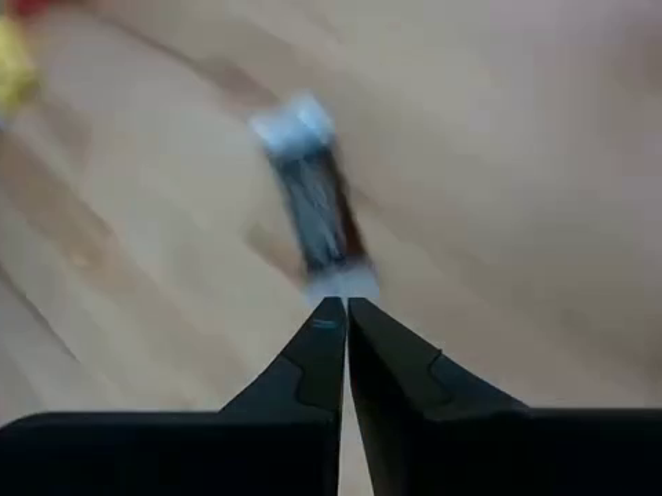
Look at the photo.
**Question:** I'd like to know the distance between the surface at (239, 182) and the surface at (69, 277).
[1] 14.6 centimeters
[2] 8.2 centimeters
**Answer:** 1

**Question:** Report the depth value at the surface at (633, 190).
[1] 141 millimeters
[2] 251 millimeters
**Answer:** 1

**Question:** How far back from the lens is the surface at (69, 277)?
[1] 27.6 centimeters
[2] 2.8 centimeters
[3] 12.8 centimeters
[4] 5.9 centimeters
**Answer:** 1

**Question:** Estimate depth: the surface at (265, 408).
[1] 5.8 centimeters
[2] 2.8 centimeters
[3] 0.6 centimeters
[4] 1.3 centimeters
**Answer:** 1

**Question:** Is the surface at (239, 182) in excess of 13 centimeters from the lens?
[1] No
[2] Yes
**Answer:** 2

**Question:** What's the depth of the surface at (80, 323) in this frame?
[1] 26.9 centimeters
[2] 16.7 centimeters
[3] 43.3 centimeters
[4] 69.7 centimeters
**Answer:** 1

